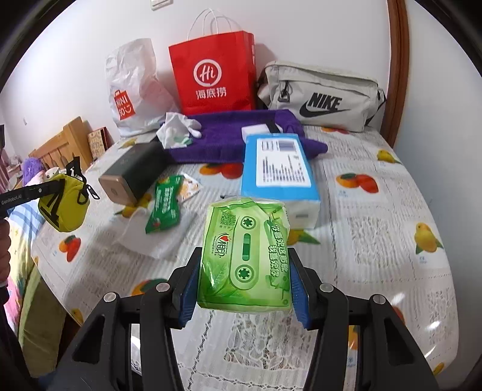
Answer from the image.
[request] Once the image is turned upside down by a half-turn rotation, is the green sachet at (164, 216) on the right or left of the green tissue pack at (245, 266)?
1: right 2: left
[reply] 1
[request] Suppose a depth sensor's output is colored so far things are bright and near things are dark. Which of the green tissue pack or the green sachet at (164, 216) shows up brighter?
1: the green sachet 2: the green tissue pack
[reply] 1
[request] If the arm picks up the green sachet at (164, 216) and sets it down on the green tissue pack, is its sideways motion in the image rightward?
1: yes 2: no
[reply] 1
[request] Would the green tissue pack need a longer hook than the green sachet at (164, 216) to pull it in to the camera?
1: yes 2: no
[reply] 2
